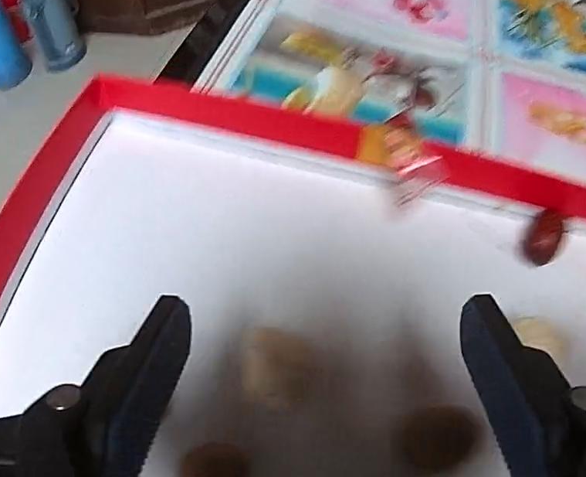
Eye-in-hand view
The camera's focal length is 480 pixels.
Q: Is it point (103, 235) or point (23, 131) that's farther from the camera? Format: JSON
A: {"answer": "point (23, 131)"}
Q: is the camera less than 34 centimetres away from point (377, 277)
Format: JSON
A: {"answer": true}
Q: How much farther off is point (468, 236) than point (181, 407)? Measure in cm. Format: JSON
A: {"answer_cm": 3.8}
Q: what is distance of point (75, 333) to the camera
Measure in cm. Format: JSON
A: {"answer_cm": 16.6}
Q: Depth estimate for point (23, 194), please. Measure in cm. Format: JSON
A: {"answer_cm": 16.8}
